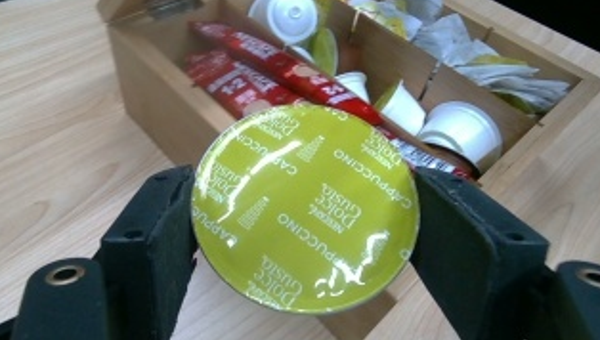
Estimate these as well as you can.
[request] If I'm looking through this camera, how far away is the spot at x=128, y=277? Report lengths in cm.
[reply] It's about 6.4 cm away.
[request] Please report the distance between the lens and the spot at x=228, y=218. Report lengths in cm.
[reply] Close to 8.2 cm.
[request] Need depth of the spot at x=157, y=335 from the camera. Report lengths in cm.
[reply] Looks like 6.7 cm.
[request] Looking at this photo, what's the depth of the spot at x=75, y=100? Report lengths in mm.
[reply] It's roughly 303 mm from the lens.
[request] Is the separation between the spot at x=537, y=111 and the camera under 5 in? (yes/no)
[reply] no
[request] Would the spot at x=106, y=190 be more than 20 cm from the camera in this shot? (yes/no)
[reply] yes
